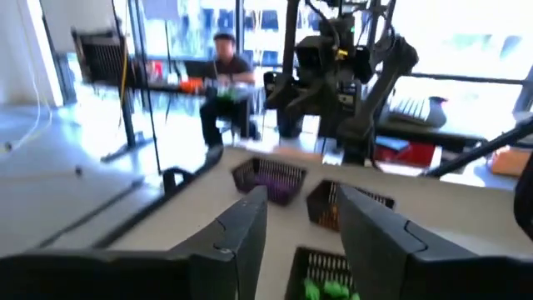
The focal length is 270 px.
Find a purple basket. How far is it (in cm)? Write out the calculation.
Pixel: (260, 172)
Opposite edges: (234, 168), (300, 189)
Apparent size = √((300 - 234)² + (189 - 168)²) = 69 px
Physical size ≈ 16.1 cm
Depth = focal length × physical size / apparent size = 270 × 16.1 / 69 = 63.0 cm
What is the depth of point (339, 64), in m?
0.456
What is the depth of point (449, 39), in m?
2.695
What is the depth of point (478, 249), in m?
0.483
